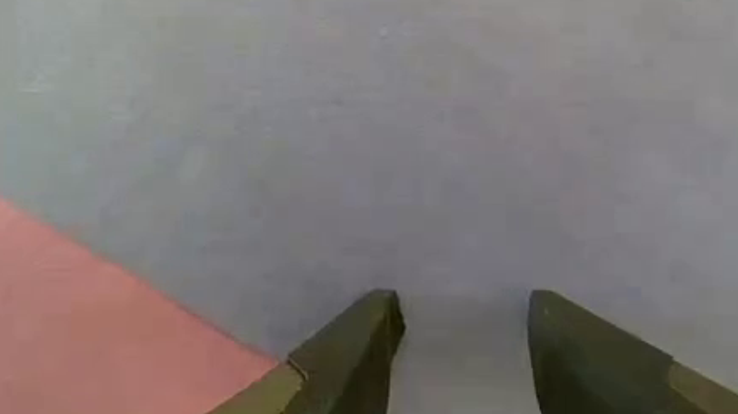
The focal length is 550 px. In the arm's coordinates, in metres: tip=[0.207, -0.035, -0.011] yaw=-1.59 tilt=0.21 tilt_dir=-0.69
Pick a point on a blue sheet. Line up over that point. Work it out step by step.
Blue sheet: at (531, 109)
Spot straight below the gripper: (451, 312)
Offset right in the image: about 0.014 m
Offset up in the image: about 0.039 m
Image right, in the arm's axes = (cos(yaw), sin(yaw)) = (cos(-1.59), sin(-1.59)) = (-0.019, -1.000)
Image up, in the arm's axes = (-sin(yaw), cos(yaw)) = (1.000, -0.019)
Move = offset right * image right + offset up * image up = 0.014 * (-0.019, -1.000) + 0.039 * (1.000, -0.019) = (0.039, -0.015) m
Goal = tip + move = (0.207, -0.035) + (0.039, -0.015) = (0.246, -0.050) m
Length of the move = sqrt(0.039^2 + (-0.015)^2) = 0.042 m
Already lined up (within 0.02 m)? 0.042 >= 0.02, so no
